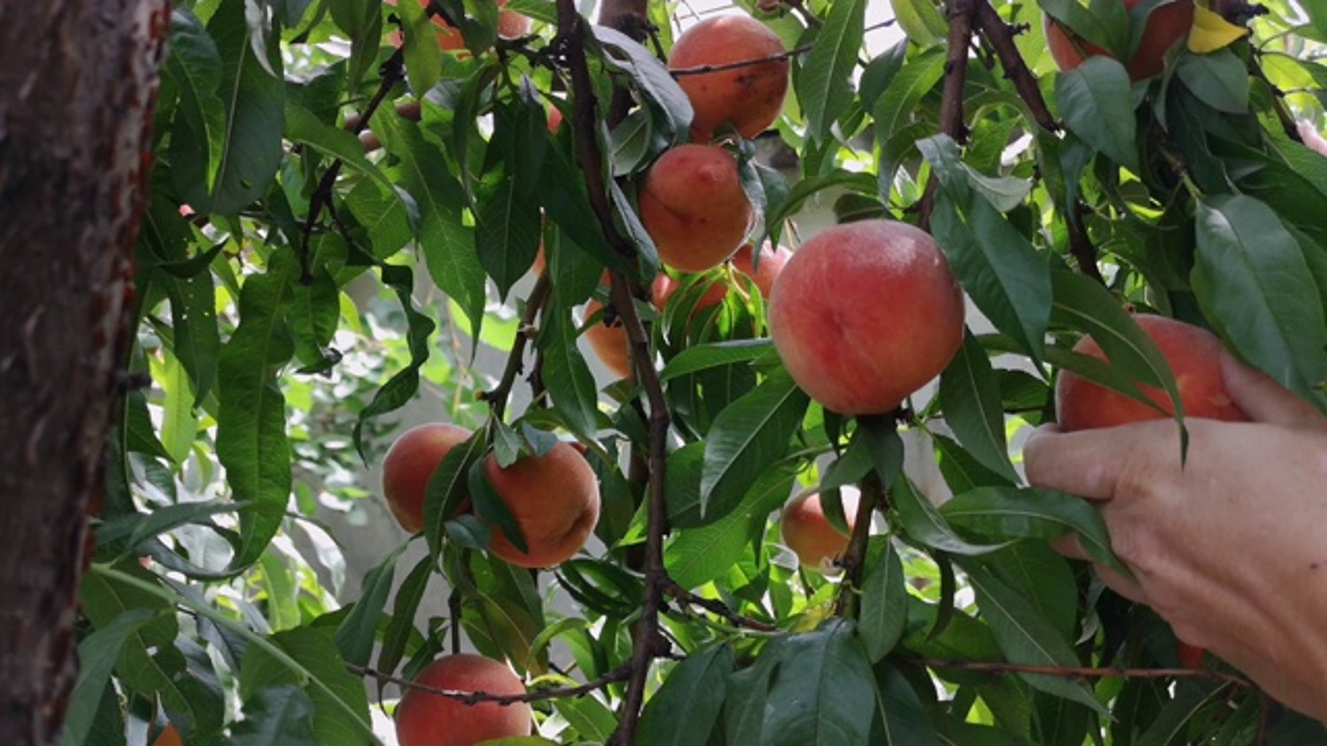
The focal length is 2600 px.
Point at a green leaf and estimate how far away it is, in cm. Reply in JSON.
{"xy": [258, 409], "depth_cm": 122.2}
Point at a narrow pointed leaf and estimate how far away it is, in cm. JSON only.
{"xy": [749, 440], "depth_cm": 109.4}
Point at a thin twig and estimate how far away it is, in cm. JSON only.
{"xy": [1075, 672], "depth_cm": 102.8}
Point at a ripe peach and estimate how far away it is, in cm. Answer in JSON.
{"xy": [865, 316], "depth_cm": 102.4}
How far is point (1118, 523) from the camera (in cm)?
105.7
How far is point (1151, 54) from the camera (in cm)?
112.7
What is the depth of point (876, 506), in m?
1.076
